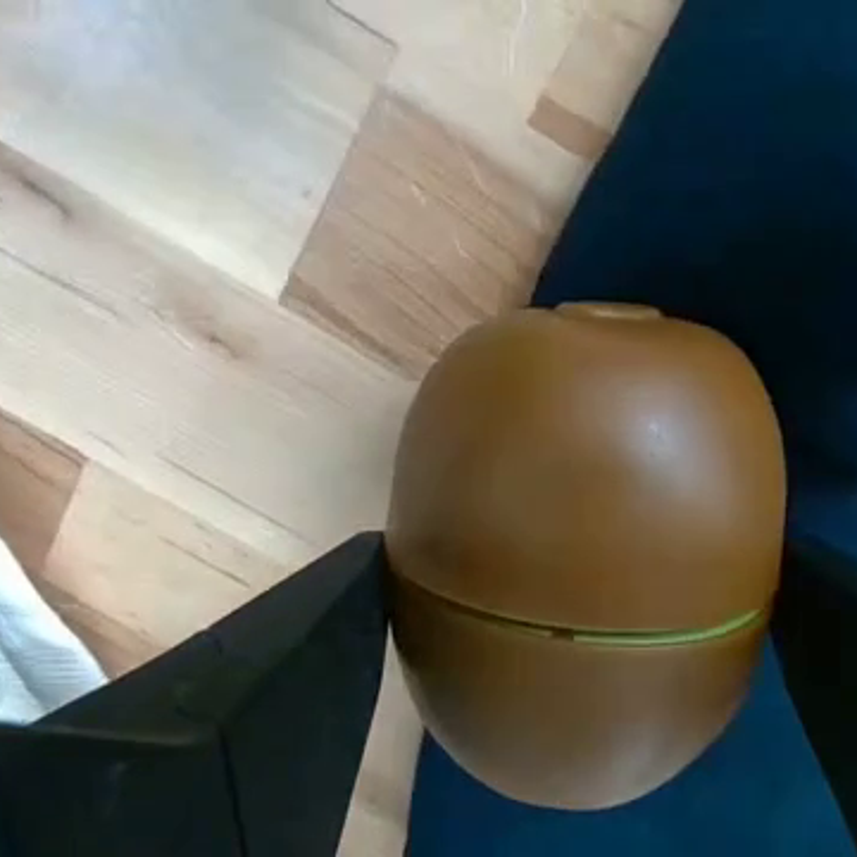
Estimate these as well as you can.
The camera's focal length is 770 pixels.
Q: Distance from the end of the fingers to the brown egg-shaped fruit, please.
1: 9.5 cm
2: 5.0 cm
3: 18.0 cm
4: 2.6 cm
A: 4
